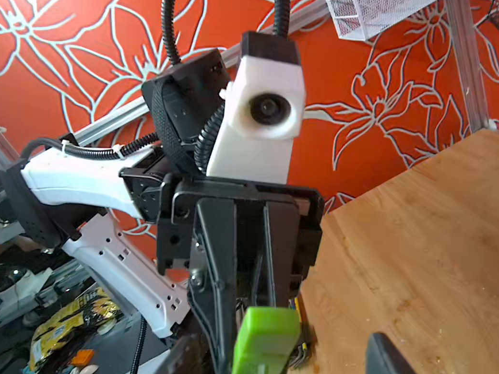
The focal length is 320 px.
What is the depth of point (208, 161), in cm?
21.7
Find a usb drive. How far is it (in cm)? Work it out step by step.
Location: (265, 350)
Endpoints: (234, 342), (289, 361)
Apparent size = √((289 − 234)² + (361 − 342)²) = 58 px
Actual size ≈ 2.1 cm
Depth = focal length × actual size / apparent size = 320 × 2.1 / 58 = 11.6 cm
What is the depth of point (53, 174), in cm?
39.4
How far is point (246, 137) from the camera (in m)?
0.172
